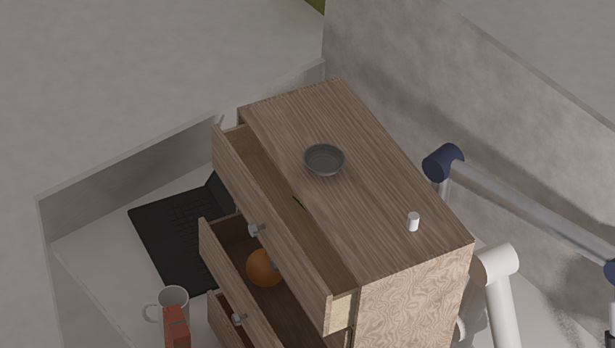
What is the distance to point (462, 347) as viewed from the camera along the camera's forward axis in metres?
2.45

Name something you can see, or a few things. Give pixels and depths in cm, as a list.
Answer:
- cylinder [413,221]: 193.5 cm

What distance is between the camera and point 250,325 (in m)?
2.20

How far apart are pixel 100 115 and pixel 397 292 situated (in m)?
2.66

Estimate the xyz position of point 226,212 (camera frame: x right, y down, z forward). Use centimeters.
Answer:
(-20.3, 9.6, 278.7)

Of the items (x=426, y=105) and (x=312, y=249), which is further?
(x=426, y=105)

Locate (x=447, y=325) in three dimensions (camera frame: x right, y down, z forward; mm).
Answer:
(266, 286, 2101)

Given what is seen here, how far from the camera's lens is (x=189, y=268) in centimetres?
267.2

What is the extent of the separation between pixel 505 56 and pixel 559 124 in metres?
0.19

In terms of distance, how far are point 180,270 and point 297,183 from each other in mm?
738

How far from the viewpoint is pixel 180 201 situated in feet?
9.26

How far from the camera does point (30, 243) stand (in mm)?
3887

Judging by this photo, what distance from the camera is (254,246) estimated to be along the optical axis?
2.40 metres

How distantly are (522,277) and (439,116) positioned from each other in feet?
1.46

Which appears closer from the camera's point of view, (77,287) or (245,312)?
(245,312)

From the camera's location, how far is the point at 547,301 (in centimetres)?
267.2

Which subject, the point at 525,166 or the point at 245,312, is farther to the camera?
the point at 525,166

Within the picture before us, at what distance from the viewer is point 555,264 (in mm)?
2604
